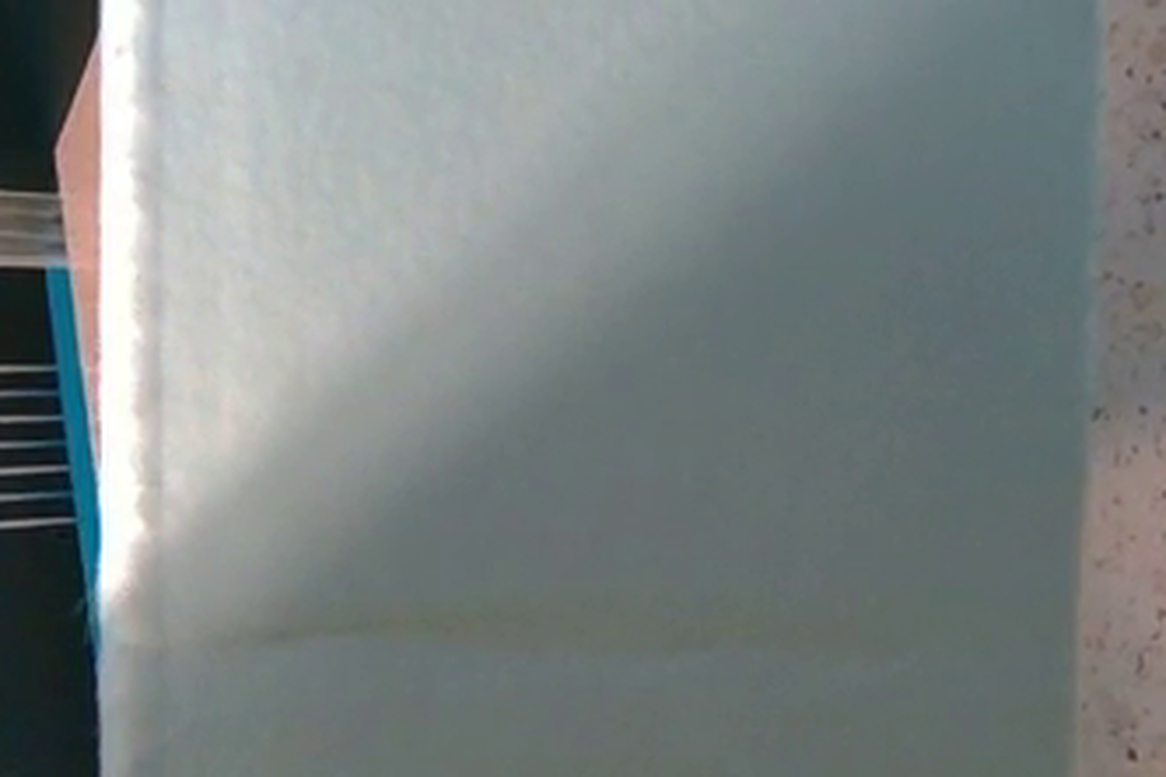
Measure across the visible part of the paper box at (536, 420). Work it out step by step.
Real size ≈ 4.1 cm
Endpoints: (106, 420), (1087, 420)
Size in pixels = 1087 - 106 = 981 px
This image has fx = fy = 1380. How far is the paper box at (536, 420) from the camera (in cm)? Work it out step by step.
Distance = focal length × real size / size in pixels = 1380 × 4.1 / 981 = 5.8 cm
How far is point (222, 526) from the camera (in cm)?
5.7
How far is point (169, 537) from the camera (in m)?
0.057
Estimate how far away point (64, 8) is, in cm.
78.0
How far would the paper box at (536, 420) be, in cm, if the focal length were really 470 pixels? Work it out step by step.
Distance = focal length × real size / size in pixels = 470 × 4.1 / 981 = 2.0 cm
